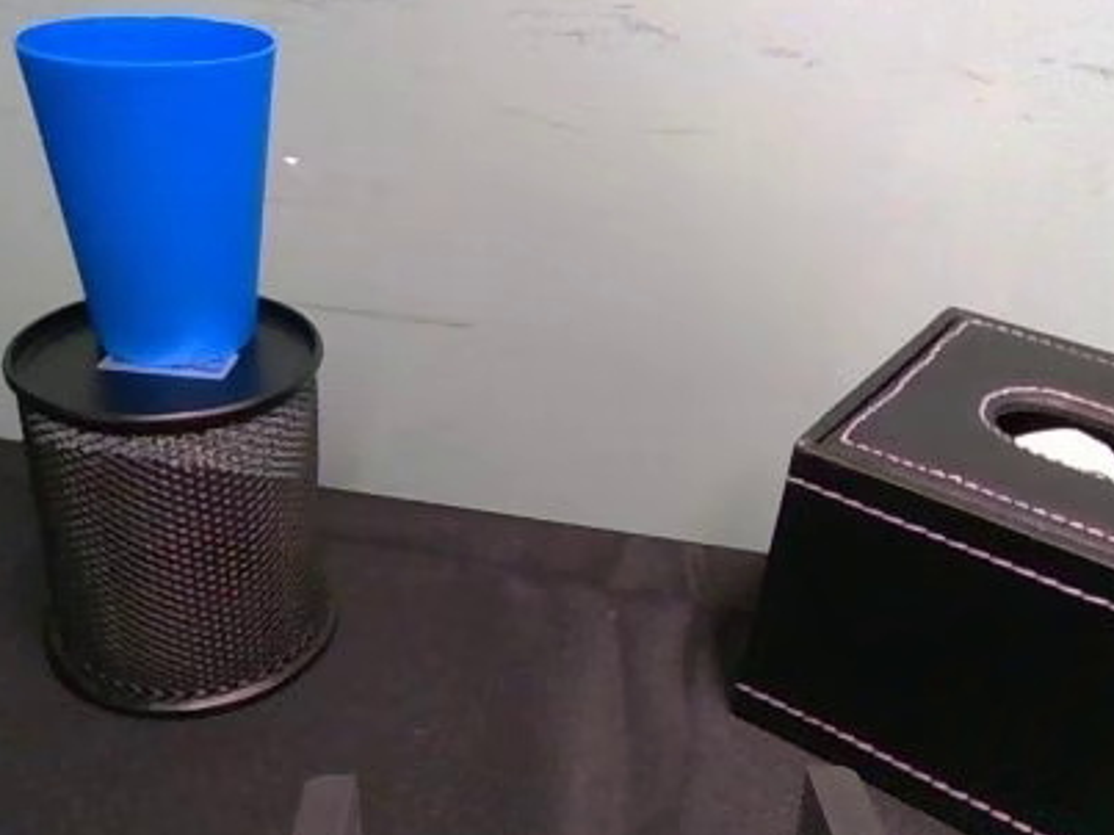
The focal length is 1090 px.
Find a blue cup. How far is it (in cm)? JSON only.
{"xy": [150, 109], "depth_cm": 25.2}
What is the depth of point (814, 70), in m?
0.552
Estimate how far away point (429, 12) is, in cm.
57.5
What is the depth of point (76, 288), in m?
0.709
